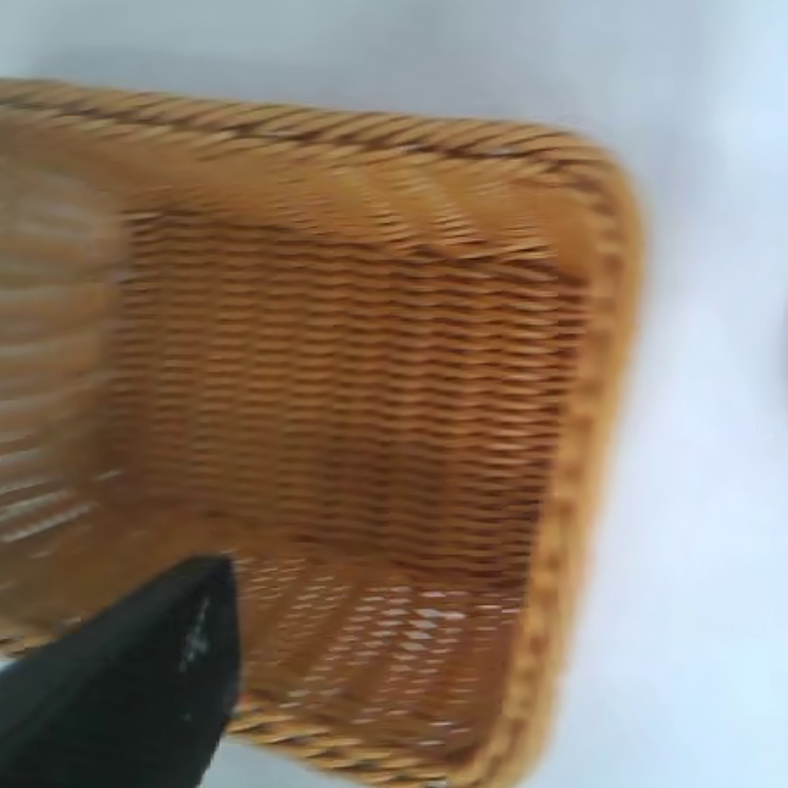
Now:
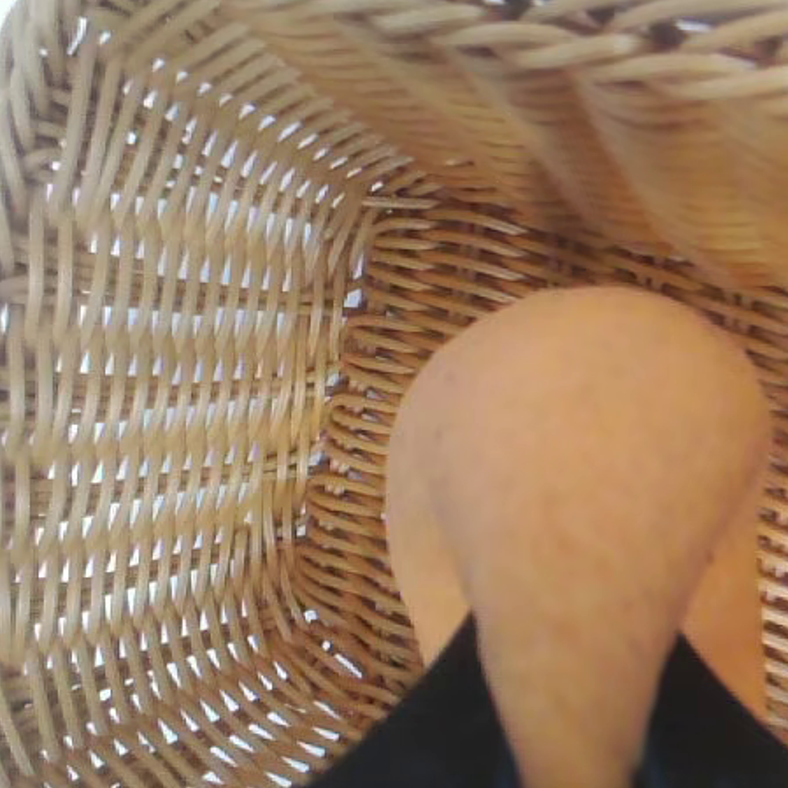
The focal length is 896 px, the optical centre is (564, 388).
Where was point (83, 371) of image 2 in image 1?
out of view
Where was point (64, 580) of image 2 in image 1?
out of view
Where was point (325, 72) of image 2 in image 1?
[63, 146]
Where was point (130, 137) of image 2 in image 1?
out of view
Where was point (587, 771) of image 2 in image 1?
moved
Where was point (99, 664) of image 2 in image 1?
out of view
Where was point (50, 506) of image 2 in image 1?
out of view
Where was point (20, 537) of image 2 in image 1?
out of view
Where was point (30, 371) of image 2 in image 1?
out of view
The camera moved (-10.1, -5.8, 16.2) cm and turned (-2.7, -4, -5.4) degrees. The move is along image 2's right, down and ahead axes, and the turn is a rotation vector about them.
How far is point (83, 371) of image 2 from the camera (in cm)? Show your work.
Match in image 1: out of view, so can't triangulate
Depth by eye: about 18.6 cm
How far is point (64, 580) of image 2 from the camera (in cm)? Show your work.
Match in image 1: out of view, so can't triangulate
Depth by eye: about 19.8 cm
